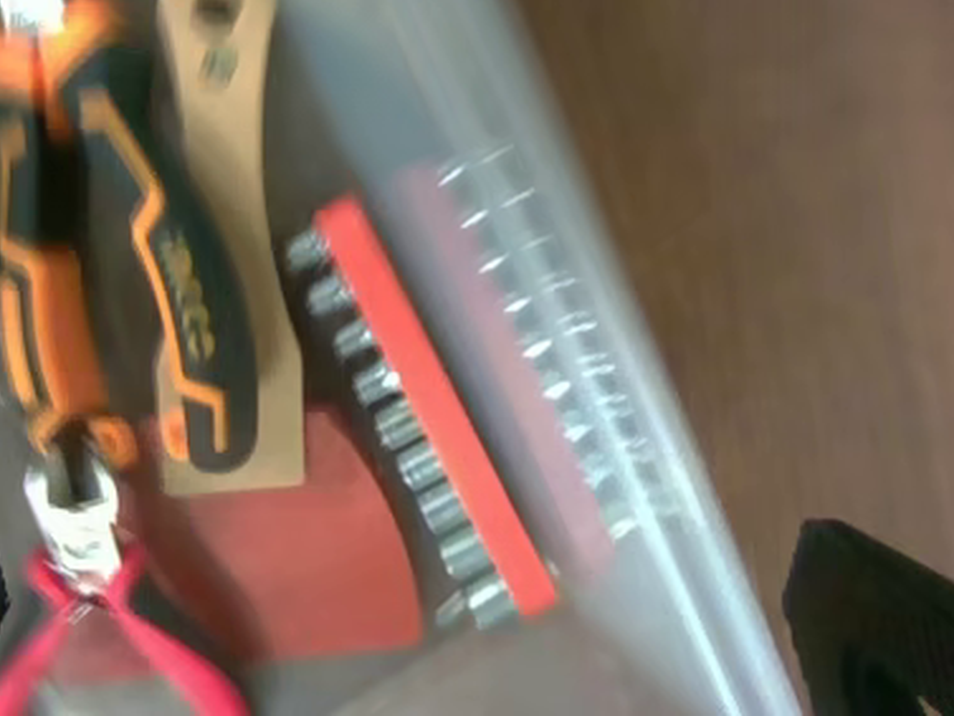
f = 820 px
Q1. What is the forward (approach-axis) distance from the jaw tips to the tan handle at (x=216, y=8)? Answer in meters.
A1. roughly 0.122 m

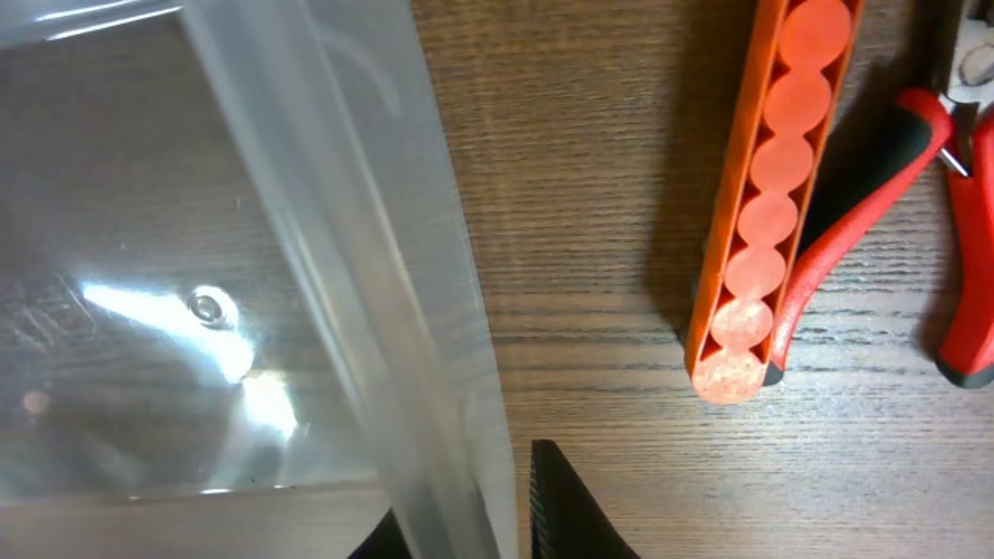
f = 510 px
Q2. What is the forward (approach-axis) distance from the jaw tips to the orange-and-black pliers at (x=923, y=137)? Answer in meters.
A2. roughly 0.044 m

